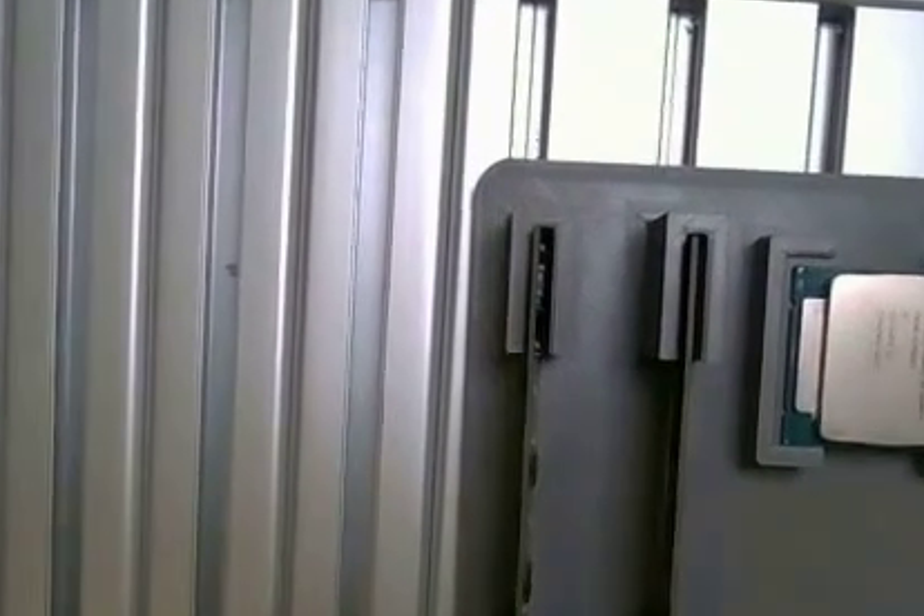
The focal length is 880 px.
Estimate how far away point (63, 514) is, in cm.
23.6
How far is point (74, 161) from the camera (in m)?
0.229
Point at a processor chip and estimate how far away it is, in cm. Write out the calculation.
Location: (902, 333)
Endpoints: (902, 275), (902, 445)
Size in pixels = 445 − 275 = 170 px
True size ≈ 4.2 cm
Distance = focal length × true size / size in pixels = 880 × 4.2 / 170 = 21.7 cm
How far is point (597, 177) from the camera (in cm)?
22.6
